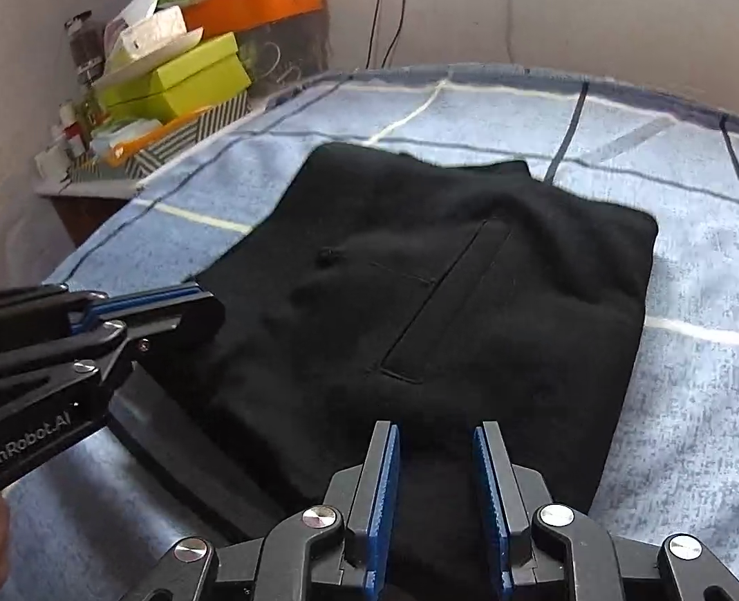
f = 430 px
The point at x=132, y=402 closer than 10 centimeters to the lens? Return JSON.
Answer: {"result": false}
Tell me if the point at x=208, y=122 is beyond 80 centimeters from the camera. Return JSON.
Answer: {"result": false}
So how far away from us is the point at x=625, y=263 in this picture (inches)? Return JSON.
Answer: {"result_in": 6.4}
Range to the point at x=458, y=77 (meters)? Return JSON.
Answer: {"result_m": 0.460}
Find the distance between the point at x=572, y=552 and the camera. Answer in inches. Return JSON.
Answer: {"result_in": 2.3}
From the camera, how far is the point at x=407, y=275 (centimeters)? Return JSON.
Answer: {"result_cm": 17.8}
